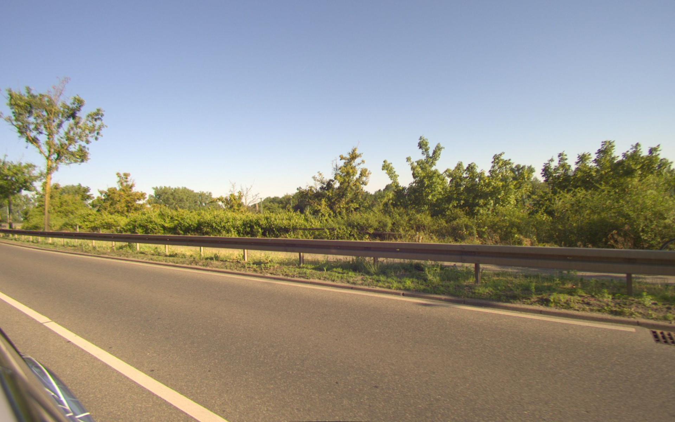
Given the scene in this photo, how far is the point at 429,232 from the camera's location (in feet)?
40.5

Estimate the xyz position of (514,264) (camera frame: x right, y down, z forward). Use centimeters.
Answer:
(275, 80, 529)

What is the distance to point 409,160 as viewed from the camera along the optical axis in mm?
13632

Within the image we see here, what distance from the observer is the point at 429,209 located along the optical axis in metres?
13.0

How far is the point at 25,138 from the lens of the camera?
68.2ft

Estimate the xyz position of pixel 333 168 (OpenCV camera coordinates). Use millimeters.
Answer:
(54, -1879, 16478)

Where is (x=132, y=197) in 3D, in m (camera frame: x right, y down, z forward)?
(-16.69, -1.03, 29.29)

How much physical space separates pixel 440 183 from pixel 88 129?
21.4 m

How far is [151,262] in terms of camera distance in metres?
10.8

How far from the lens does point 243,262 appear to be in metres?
8.96

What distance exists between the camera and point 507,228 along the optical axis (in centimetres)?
982

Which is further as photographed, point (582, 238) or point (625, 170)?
point (625, 170)

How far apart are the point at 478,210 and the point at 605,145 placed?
4.83 metres

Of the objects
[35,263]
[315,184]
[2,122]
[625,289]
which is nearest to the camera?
[625,289]

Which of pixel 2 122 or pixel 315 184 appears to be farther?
pixel 2 122

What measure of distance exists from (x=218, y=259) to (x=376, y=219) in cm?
537

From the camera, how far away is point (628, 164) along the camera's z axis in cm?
1079

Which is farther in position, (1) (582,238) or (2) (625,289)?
(1) (582,238)

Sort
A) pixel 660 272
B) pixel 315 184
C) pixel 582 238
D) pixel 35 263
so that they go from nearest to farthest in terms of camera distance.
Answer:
pixel 660 272 < pixel 582 238 < pixel 35 263 < pixel 315 184

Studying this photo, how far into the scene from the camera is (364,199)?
1619cm

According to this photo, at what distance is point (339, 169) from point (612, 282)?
10.3m

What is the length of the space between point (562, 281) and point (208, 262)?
26.2ft

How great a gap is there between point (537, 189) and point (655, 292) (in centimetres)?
703
